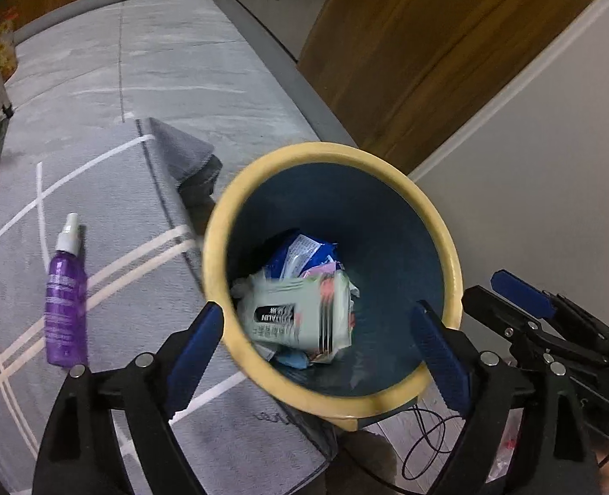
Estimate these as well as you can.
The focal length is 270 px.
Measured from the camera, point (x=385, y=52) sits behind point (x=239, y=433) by 7.4 inches.
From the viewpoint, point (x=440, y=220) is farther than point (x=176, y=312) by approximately 3.4 inches.
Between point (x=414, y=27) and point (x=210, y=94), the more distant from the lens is point (x=210, y=94).
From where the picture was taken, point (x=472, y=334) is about 12.4 inches away.
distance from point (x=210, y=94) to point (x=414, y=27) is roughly 19.9 inches
